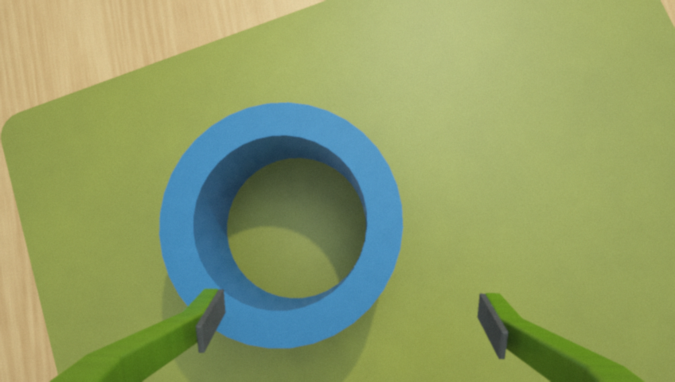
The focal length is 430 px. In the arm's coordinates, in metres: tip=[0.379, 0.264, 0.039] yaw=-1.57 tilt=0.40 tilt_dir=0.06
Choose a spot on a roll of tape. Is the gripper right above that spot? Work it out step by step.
Roll of tape: pixel (212, 200)
Spot straight below the gripper: (352, 294)
Offset right in the image ≈ -0.068 m
Offset up in the image ≈ 0.041 m
Image right, in the arm's axes = (cos(yaw), sin(yaw)) = (cos(-1.57), sin(-1.57)) = (0.001, -1.000)
Image up, in the arm's axes = (-sin(yaw), cos(yaw)) = (1.000, 0.001)
Move = offset right × image right + offset up × image up = -0.068 × (0.001, -1.000) + 0.041 × (1.000, 0.001) = (0.041, 0.068) m
Goal = tip + move = (0.379, 0.264) + (0.041, 0.068) = (0.420, 0.332) m
Length of the move = √(0.041² + 0.068²) = 0.079 m
Lined up (within 0.02 m)? 0.079 ≥ 0.02, so no
